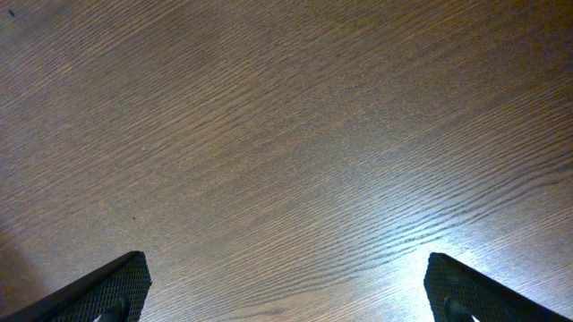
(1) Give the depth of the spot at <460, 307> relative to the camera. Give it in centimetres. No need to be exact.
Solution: About 8 centimetres
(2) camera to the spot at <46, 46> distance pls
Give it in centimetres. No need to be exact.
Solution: About 23 centimetres
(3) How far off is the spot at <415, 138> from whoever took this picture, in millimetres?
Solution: About 236 millimetres
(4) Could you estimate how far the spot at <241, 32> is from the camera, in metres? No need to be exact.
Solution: About 0.22 metres
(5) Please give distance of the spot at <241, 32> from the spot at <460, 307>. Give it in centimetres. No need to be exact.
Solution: About 22 centimetres
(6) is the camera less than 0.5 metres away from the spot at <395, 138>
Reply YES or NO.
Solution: YES
